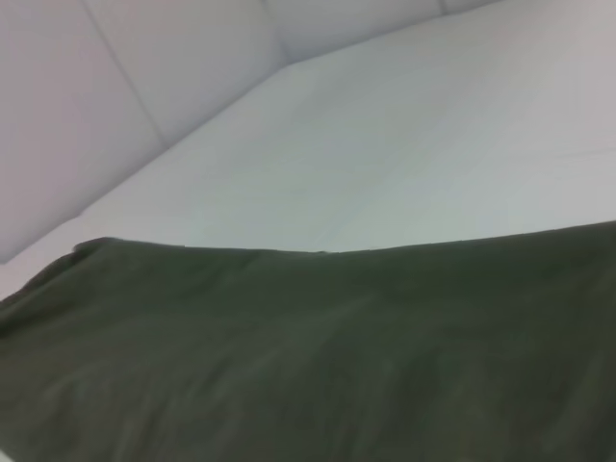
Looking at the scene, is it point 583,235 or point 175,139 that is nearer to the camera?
point 583,235

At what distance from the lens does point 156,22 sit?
3.423 feet

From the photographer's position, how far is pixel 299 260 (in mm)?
446

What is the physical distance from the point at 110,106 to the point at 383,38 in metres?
0.505

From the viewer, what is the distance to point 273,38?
4.119 ft

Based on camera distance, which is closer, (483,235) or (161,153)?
(483,235)

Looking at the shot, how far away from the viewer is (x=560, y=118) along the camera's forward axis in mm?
490

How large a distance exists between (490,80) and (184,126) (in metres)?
0.613

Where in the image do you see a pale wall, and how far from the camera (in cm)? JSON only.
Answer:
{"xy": [116, 87], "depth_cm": 98.5}

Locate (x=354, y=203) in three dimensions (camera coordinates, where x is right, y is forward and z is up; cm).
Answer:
(3.6, 51.4, 2.7)

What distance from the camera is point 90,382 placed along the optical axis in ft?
1.352

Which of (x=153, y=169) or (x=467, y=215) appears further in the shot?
(x=153, y=169)

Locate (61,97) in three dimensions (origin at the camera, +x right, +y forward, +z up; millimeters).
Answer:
(-392, 914, 211)

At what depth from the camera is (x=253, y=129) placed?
0.913 meters

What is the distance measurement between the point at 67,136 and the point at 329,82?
42.7 cm

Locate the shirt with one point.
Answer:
(290, 357)

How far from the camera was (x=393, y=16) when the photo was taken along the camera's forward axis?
107.3 cm

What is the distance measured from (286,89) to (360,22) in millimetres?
199

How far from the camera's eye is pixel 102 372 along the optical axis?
418 mm
